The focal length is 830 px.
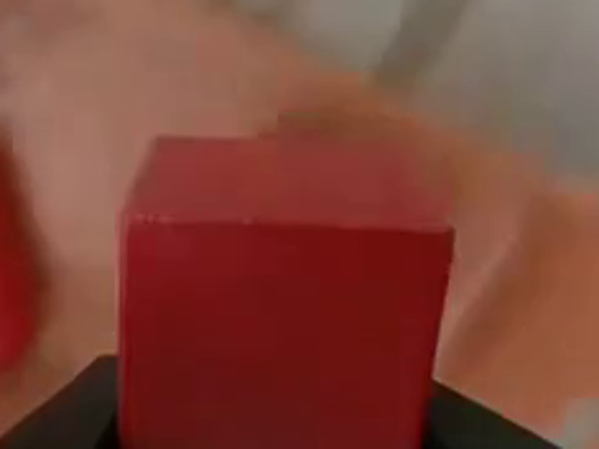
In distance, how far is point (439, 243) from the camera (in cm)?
7.3

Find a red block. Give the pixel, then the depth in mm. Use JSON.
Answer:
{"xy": [284, 297], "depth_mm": 74}

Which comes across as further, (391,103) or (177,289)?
(391,103)

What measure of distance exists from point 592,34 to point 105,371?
19.1 centimetres

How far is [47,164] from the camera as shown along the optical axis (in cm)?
23.7

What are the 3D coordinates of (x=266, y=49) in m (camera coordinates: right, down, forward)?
(-0.010, -0.048, 0.230)

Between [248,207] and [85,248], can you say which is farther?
[85,248]

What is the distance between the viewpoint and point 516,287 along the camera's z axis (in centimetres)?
25.4

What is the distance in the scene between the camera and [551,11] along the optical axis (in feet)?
0.78

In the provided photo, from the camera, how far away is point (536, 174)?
207 mm

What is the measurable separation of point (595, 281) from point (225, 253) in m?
0.17

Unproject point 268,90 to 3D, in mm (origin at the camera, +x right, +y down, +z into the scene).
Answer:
(-10, -37, 236)

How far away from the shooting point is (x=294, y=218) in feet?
0.24

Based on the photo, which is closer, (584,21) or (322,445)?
(322,445)

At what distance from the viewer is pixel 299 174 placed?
0.288 feet

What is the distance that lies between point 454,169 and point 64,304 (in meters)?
0.12

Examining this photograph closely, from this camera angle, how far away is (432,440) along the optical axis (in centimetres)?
8.3

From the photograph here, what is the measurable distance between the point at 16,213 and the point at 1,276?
0.02 m
